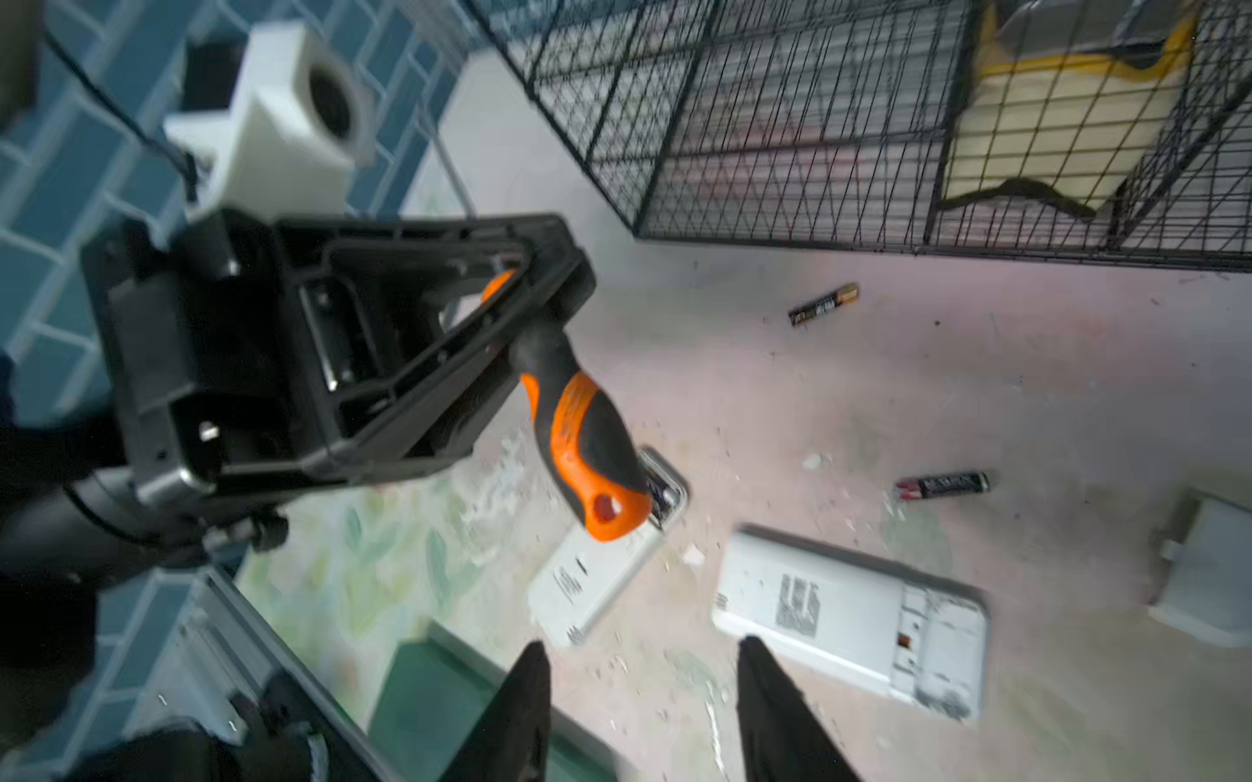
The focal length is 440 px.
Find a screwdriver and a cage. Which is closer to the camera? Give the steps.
Screwdriver: pixel (584, 444), depth ~ 11.6 cm
Cage: pixel (1001, 128), depth ~ 22.2 cm
Comparison: 11.6 < 22.2
Closer: screwdriver
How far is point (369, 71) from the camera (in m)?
0.572
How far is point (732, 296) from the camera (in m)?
0.332
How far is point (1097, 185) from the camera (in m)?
0.212
